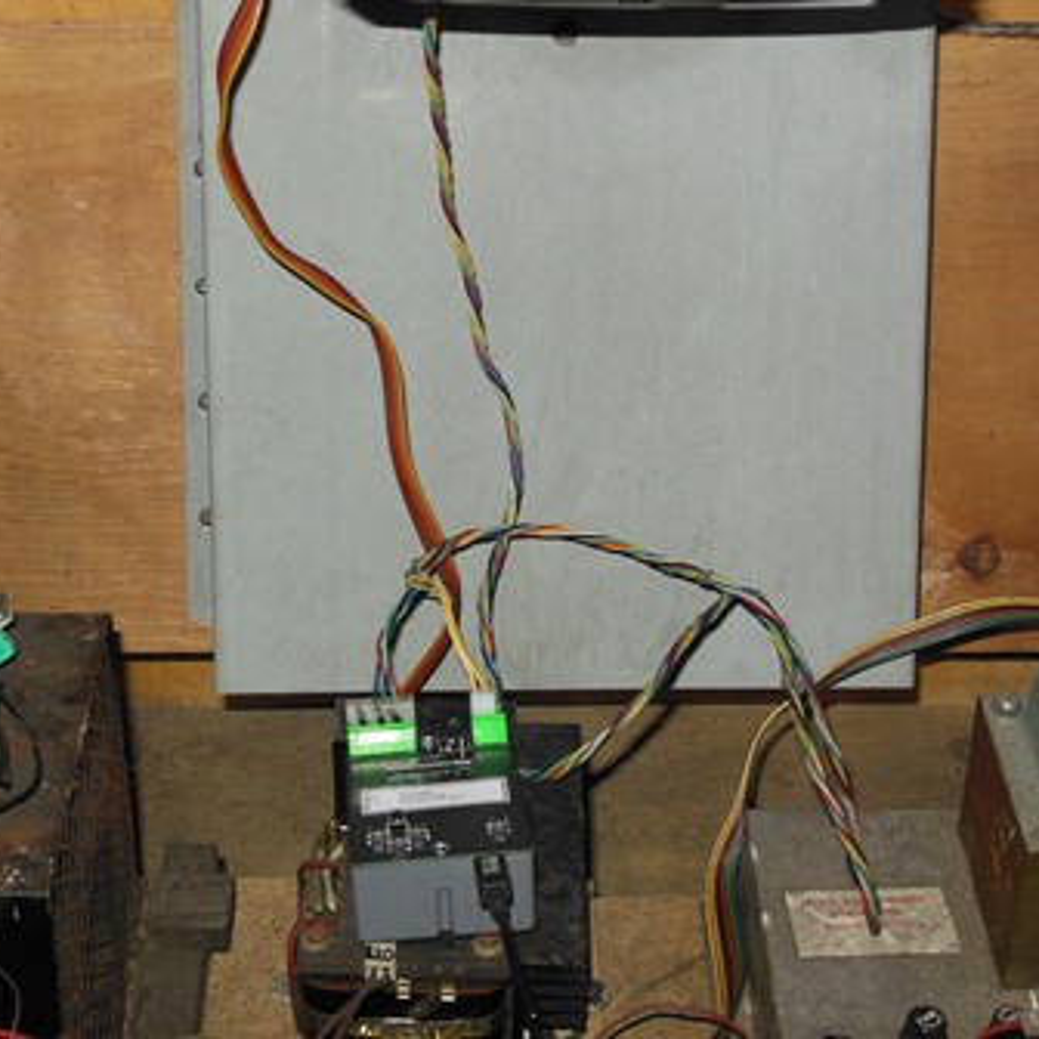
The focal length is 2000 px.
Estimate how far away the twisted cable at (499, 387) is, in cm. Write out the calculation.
Endpoints: (434, 17), (500, 688)
Real span ≈ 22.2 cm
Span in the image = √((500 − 434)² + (688 − 17)²) = 674 px
Distance = focal length × real span / span in the image = 2000 × 22.2 / 674 = 65.9 cm
